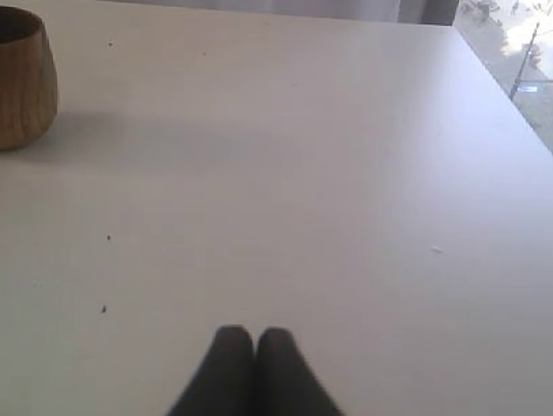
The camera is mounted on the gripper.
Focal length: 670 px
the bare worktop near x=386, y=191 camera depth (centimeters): 46.7
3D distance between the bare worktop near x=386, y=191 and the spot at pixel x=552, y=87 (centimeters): 224.1
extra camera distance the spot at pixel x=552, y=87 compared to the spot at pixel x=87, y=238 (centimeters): 208.2
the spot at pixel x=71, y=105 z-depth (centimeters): 51.7
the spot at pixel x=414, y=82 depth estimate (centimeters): 62.3
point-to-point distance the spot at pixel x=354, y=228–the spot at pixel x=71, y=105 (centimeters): 24.5
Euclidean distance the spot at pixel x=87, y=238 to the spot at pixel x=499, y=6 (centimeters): 219.2
